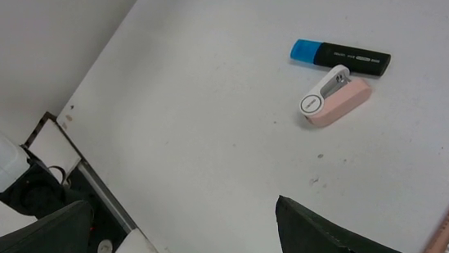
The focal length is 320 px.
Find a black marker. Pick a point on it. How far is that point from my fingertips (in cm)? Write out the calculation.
Where the fingertips would meet: at (183, 206), depth ≈ 14.9 cm
Black marker: at (319, 53), depth ≈ 35.7 cm
Ahead = object depth - fingertip depth = 35.7 - 14.9 = 20.8 cm
Right of the fingertips ≈ 14.4 cm
Down from the fingertips ≈ -14.2 cm
Straight-line distance = sqrt(ahead^2 + right^2 + down^2) = sqrt(20.8^2 + 14.4^2 + (-14.2)^2) = 29.0 cm
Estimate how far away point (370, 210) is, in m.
0.289
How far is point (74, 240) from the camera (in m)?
0.127
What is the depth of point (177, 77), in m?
0.509
